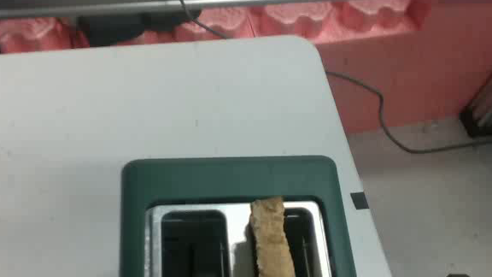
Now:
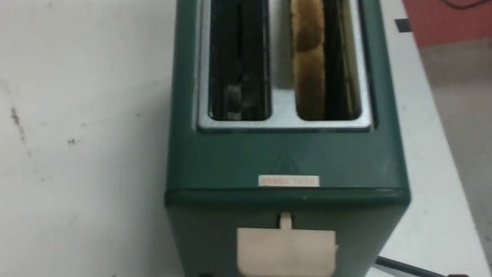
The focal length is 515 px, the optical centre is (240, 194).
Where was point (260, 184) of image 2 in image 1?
out of view
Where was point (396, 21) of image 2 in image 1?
[352, 196]
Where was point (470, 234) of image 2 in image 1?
out of view
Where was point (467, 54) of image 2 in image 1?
[402, 140]
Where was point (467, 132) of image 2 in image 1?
[407, 222]
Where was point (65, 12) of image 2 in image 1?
out of view
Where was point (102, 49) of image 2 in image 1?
[27, 237]
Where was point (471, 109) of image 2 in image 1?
[409, 198]
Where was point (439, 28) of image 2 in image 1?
[375, 116]
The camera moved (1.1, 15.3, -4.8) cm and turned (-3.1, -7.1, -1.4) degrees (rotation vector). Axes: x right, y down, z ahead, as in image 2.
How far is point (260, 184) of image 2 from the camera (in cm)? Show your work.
Same point in image 1: out of view, so can't triangulate
Depth ≈ 26.0 cm
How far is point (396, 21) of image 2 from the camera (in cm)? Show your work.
Same point in image 1: (352, 196)
Lens distortion: small
Without the rotation = (352, 196) rotated by (3.1, 7.1, 1.4) degrees = (421, 171)
Shift in y = 171 - 21 = 150 px
Pixels from centre = 171 - 194 = -23 px
Depth = (focal length * move down - pixels from centre * move ahead) / shift = (515 * 15.3 - (-23) * (-4.8)) / 150 = (7879.5 - 110.4) / 150 = 7769.1 / 150 = 51.8 cm
